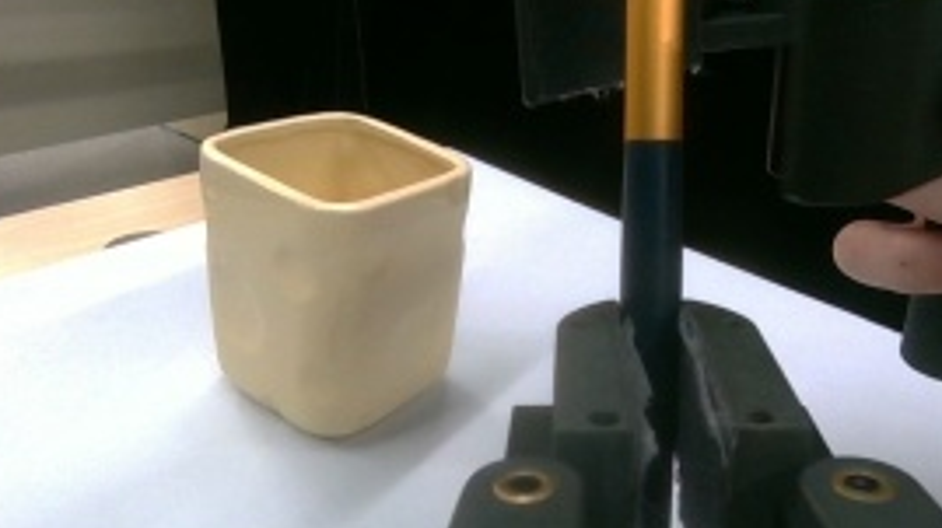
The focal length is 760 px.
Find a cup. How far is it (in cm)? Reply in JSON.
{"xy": [313, 316], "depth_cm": 28.2}
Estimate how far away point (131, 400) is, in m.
0.319
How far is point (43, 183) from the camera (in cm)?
144.4
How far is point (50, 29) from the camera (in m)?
1.339
